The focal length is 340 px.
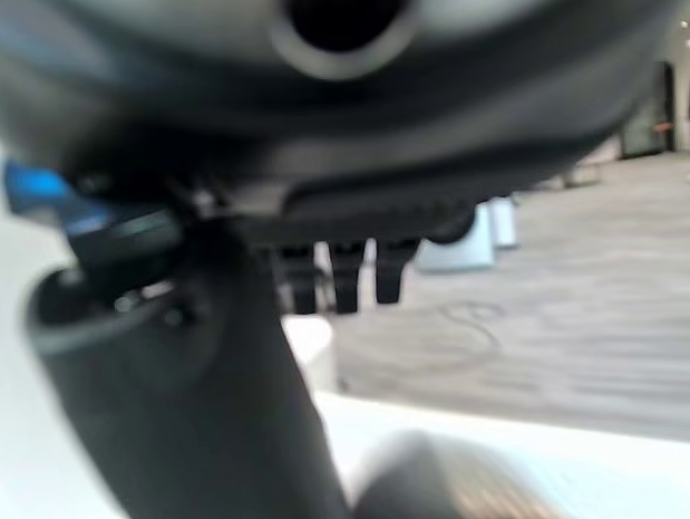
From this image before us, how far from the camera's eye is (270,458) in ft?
0.286

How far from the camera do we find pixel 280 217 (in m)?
0.070

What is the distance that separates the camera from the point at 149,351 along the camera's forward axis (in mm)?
67

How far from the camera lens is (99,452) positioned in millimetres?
73

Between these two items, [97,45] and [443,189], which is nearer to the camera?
[97,45]

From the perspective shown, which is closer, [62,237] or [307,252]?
[62,237]

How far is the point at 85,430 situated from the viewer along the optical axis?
0.070 meters

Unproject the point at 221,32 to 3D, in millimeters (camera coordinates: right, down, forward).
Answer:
(-16, -29, 44)

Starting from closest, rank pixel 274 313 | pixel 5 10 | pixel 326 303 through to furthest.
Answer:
pixel 5 10 → pixel 274 313 → pixel 326 303

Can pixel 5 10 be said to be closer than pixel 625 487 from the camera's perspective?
Yes

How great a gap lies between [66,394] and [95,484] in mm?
225

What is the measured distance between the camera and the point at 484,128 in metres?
0.055

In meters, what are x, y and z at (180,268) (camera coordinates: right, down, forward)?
(-0.033, 0.002, 0.066)

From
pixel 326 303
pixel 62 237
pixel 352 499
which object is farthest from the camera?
pixel 352 499

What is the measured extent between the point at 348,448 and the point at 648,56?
0.768 feet

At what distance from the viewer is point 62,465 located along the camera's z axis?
0.670ft

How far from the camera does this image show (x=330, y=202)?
0.065 m

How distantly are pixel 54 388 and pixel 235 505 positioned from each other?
5.2 centimetres

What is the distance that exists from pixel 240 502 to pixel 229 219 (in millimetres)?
73

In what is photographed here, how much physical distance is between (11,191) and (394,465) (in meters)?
0.218

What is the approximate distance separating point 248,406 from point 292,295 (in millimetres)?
43

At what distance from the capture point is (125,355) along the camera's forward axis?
0.065 m

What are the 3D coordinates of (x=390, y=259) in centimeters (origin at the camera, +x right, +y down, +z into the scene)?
(1.5, 0.0, 11.1)
